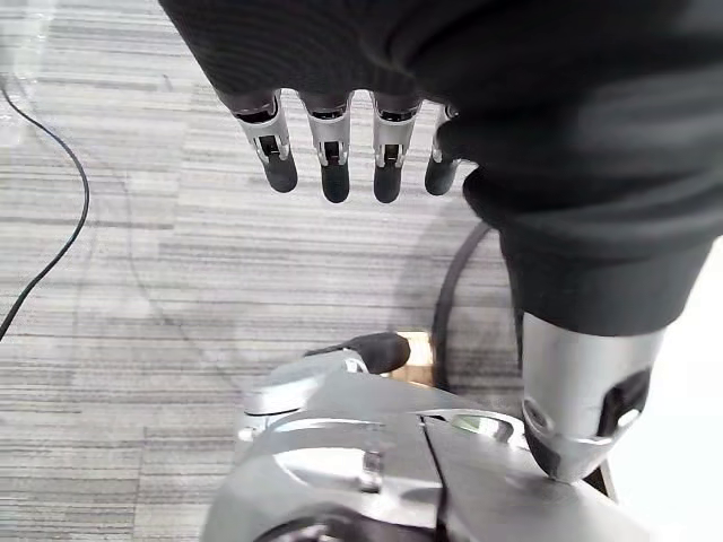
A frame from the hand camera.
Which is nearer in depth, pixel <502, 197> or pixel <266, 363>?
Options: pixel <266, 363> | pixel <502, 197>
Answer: pixel <502, 197>
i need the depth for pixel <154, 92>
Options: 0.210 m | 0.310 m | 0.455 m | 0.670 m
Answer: 0.670 m
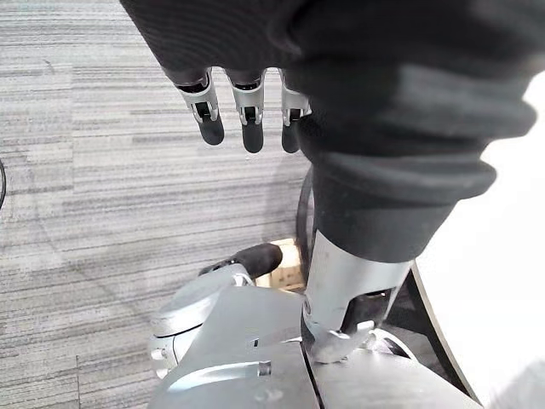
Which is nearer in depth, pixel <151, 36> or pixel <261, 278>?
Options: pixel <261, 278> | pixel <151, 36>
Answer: pixel <151, 36>
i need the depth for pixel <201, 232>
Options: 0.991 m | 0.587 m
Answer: 0.587 m
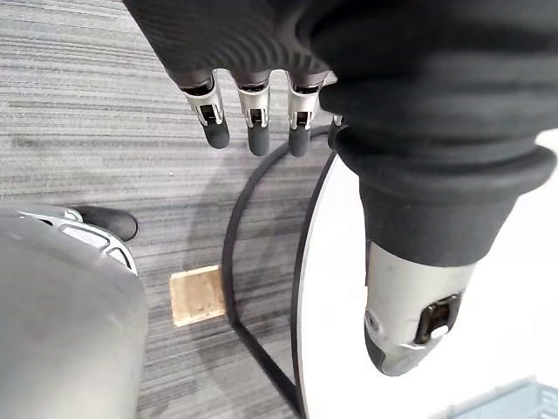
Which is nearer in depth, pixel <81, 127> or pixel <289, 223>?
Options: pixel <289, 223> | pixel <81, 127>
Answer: pixel <81, 127>
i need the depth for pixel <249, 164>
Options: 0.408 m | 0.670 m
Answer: 0.670 m
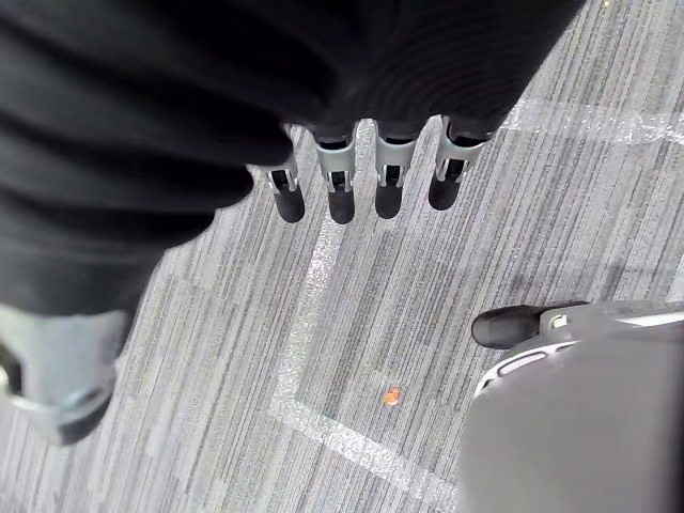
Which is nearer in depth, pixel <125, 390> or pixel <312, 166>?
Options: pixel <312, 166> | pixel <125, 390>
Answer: pixel <312, 166>
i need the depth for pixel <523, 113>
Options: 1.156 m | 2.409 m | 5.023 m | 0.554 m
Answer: 0.554 m
